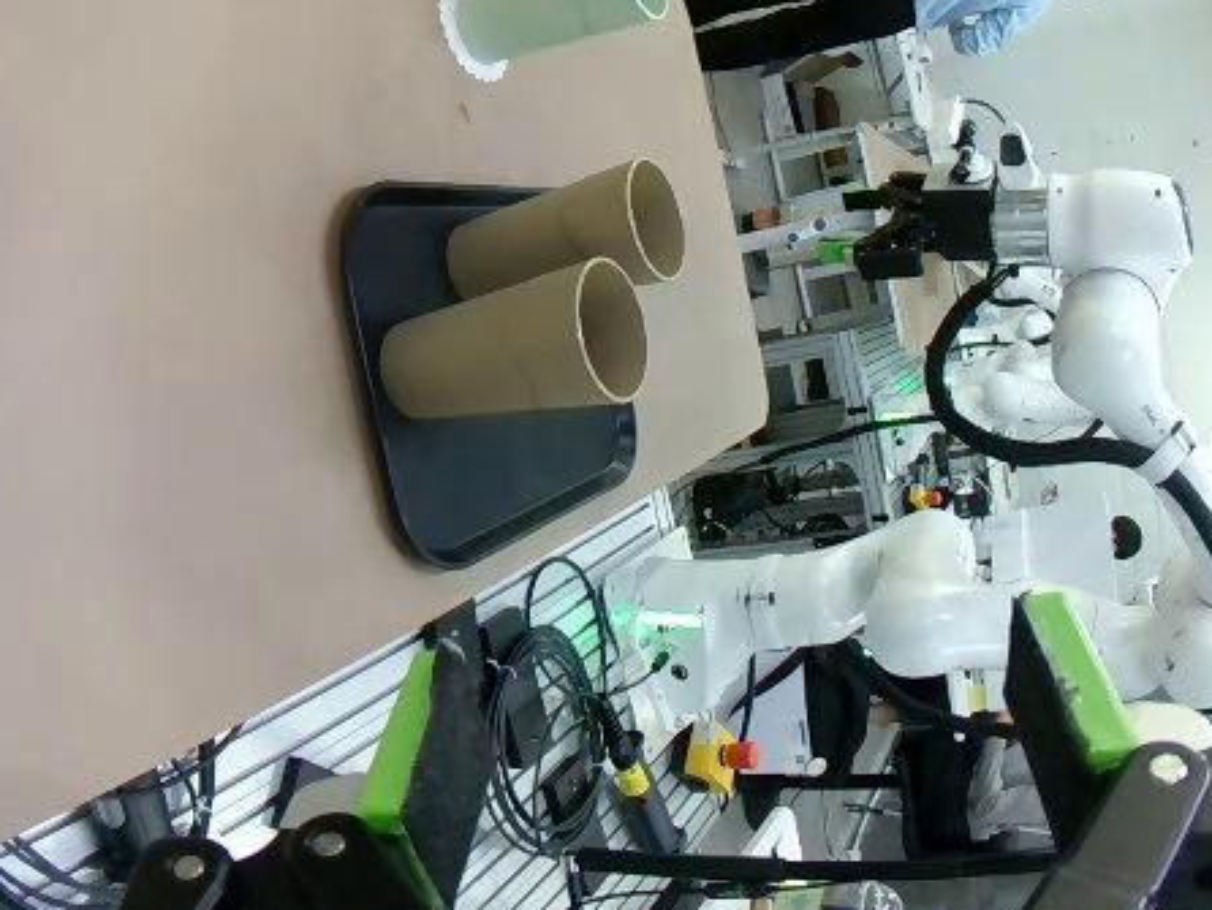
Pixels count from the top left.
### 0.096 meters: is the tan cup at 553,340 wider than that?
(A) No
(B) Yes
A

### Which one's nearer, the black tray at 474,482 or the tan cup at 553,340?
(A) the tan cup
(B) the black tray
A

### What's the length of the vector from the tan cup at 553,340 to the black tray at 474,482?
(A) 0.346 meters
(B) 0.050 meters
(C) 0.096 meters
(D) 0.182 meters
D

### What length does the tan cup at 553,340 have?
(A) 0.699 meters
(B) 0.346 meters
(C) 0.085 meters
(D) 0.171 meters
D

